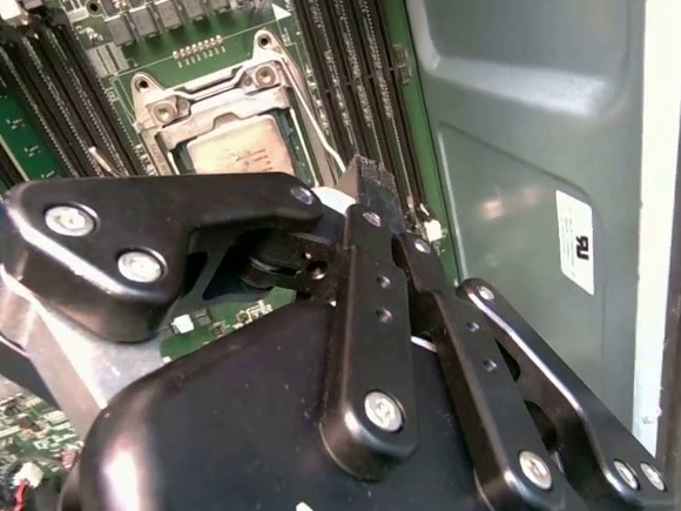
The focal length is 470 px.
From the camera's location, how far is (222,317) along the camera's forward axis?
10.32 inches

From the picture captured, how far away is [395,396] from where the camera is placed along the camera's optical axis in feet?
0.235

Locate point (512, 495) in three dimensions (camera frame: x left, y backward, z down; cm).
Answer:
(-2.6, -6.8, 3.6)

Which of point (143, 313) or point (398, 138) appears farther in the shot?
point (398, 138)

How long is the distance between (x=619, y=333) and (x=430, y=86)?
13.7 centimetres

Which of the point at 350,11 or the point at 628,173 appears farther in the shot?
the point at 350,11

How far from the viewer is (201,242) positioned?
0.304ft

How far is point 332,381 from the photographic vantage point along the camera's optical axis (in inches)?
2.88

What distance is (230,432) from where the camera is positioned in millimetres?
61

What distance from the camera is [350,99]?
0.722ft

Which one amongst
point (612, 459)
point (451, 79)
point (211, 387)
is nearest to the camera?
point (211, 387)

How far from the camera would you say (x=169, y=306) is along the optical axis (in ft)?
0.242

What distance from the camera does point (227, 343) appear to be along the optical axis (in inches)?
2.97

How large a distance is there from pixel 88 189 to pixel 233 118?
139 mm

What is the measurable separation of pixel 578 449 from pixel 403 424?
52mm

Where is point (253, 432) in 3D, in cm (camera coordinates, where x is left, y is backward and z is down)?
(1.2, -6.3, 2.4)

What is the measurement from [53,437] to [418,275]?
0.271 meters

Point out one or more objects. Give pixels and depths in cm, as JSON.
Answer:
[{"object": "socket", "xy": [159, 107], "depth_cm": 20.3}, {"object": "cpu", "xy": [234, 146], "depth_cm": 21.5}]
